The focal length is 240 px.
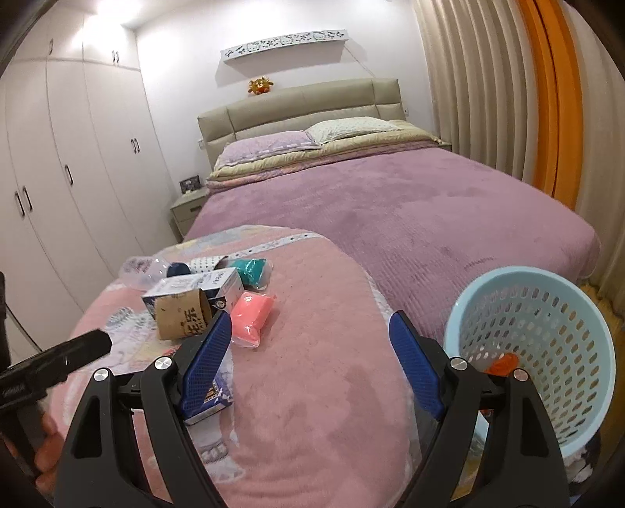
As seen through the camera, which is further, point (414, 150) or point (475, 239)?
point (414, 150)

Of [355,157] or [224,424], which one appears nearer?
[224,424]

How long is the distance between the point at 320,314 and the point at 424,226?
21.95 inches

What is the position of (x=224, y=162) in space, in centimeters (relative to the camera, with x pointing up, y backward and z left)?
(62.2, -147.0, 59.9)

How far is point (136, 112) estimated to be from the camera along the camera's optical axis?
53.77 inches

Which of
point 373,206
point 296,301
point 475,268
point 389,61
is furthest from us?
point 389,61

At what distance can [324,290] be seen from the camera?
10.78 inches

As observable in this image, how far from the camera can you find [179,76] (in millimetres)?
1495

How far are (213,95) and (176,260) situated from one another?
6.688 feet

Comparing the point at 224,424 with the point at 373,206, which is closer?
the point at 224,424

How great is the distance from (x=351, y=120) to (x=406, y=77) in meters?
1.03

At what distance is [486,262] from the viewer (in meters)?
0.49

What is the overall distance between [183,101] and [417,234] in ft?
7.37

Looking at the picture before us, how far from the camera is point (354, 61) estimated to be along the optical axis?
170.8 centimetres

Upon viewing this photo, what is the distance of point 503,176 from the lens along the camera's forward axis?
941mm

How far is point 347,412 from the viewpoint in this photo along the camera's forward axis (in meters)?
0.16

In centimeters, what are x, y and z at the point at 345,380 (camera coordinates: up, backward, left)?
(-10.7, -18.4, -2.7)

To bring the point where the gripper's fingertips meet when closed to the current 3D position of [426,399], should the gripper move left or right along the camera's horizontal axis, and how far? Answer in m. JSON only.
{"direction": "right", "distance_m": 0.038}

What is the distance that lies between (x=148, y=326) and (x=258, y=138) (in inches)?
63.95

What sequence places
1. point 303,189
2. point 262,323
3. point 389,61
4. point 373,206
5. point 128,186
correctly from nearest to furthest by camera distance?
1. point 262,323
2. point 373,206
3. point 303,189
4. point 128,186
5. point 389,61

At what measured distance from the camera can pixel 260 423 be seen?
0.16 meters

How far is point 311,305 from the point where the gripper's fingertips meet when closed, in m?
0.13

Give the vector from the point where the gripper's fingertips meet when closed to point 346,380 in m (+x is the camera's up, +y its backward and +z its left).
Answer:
(-0.070, -0.054, -0.027)

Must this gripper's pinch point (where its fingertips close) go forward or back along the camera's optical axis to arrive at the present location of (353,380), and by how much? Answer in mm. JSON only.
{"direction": "forward", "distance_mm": 53}

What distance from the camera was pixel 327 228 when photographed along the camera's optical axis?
76.8 centimetres

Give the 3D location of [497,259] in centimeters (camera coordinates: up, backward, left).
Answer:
(-1.2, -48.8, -47.4)

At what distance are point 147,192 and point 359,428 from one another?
2.06 m
